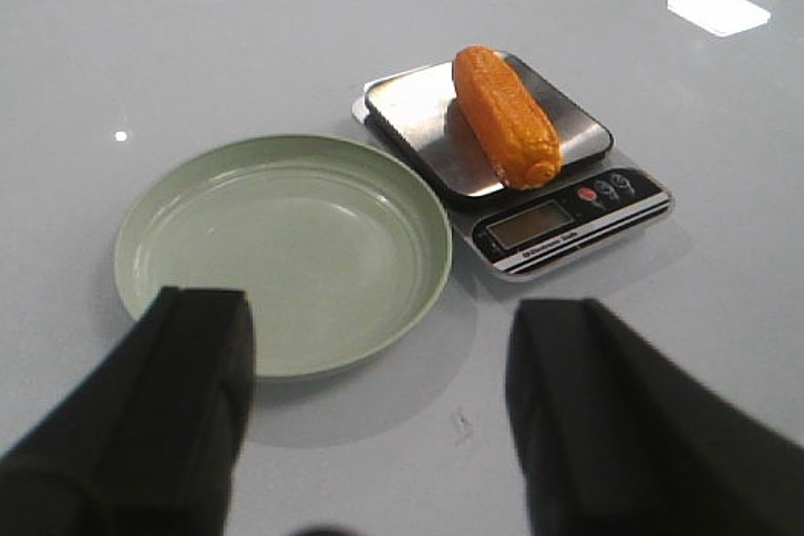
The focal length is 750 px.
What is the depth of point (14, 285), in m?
0.454
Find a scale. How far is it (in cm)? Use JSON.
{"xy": [527, 233], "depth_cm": 46.2}
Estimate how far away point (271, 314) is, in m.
0.429
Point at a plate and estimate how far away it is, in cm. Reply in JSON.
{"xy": [313, 224], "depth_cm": 48.6}
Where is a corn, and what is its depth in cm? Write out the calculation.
Position in the image: (510, 124)
Edge pixels: (475, 133), (533, 100)
Apparent size = √((533 - 475)² + (133 - 100)²) = 67 px
Actual size ≈ 4.3 cm
Distance = focal length · actual size / apparent size = 750 · 4.3 / 67 = 48.1 cm
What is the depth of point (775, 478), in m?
0.070
